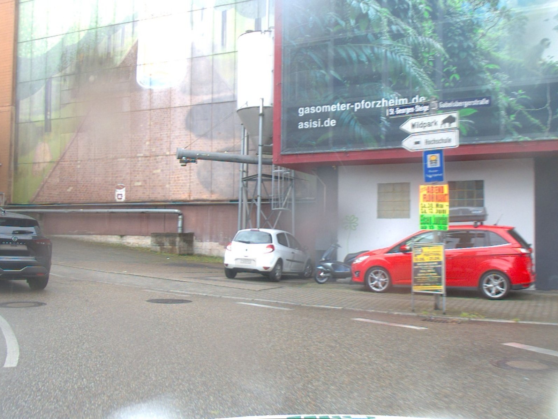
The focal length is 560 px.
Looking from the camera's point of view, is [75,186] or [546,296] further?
[75,186]

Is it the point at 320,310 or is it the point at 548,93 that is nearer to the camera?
the point at 320,310

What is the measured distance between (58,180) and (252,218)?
12883 millimetres

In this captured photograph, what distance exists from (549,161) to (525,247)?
115 inches

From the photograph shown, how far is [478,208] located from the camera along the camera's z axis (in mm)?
13498

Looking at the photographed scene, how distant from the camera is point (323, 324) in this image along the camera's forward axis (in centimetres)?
839

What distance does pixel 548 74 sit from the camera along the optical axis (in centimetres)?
1345

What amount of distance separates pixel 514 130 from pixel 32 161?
2818 centimetres

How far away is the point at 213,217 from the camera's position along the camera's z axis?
27536mm

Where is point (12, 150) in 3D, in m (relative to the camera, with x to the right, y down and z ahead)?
(-15.76, -3.33, 34.00)

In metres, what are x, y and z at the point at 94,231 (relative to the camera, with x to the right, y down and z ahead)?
(-9.96, 1.11, 30.82)

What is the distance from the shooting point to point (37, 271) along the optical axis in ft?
37.1

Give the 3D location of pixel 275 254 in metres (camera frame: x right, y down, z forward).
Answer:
(-0.10, 1.24, 16.45)

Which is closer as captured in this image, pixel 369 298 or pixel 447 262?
pixel 369 298

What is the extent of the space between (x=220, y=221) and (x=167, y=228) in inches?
123

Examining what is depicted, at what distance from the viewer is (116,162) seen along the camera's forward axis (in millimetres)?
30648

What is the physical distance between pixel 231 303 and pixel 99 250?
16.5m

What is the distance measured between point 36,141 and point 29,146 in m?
0.50

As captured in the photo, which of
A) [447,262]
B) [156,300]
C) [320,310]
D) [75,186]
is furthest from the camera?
[75,186]

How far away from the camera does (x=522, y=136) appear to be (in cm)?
1365

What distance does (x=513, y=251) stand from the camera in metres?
12.6

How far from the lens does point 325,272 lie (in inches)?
633

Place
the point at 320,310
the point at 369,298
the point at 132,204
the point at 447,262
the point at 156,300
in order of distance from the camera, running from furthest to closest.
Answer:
the point at 132,204 > the point at 447,262 > the point at 369,298 > the point at 156,300 > the point at 320,310
